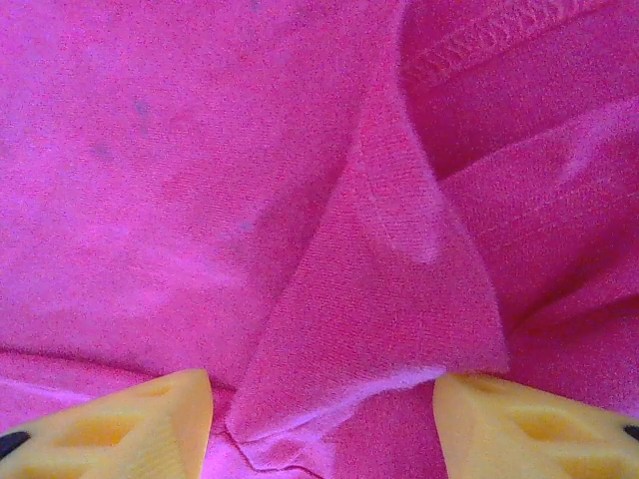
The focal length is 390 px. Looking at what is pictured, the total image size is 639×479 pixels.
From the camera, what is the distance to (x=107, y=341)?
6.31 inches

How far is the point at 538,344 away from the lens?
9.8 cm

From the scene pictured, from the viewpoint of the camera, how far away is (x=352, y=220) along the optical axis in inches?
3.70

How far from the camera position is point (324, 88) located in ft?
0.327

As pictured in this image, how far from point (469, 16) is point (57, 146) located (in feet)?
0.442

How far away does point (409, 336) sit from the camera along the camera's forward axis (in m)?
0.092

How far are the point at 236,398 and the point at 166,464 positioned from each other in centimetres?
6.2

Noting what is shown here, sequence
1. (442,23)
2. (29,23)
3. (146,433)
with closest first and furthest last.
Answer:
(146,433) → (442,23) → (29,23)

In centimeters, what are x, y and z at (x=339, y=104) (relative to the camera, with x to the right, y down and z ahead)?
(0.6, -3.5, 10.0)

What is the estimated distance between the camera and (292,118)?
0.344ft

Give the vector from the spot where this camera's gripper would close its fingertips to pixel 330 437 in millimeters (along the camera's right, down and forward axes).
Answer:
(4, 31, 39)

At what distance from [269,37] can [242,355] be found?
10.1cm

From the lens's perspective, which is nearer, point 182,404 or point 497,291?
point 182,404

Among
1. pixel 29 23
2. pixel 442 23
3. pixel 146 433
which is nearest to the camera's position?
pixel 146 433

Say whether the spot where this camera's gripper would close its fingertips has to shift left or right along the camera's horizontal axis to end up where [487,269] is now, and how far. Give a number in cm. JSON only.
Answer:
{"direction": "right", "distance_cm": 4.1}

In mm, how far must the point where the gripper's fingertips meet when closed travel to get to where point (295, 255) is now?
41

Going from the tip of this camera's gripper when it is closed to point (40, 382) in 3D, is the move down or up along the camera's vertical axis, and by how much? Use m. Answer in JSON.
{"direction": "down", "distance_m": 0.028}

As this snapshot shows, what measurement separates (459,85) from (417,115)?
11 millimetres

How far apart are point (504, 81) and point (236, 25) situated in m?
0.068

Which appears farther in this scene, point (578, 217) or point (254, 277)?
point (254, 277)

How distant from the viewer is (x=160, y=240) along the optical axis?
13.3 cm

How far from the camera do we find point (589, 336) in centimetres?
9.1

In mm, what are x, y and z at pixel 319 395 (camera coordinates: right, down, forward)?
(1, 42, 106)

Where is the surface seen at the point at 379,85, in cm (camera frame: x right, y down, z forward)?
(1.5, -3.6, 9.0)

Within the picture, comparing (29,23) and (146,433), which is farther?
(29,23)

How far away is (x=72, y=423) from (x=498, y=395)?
7.7 centimetres

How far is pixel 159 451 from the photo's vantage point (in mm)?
66
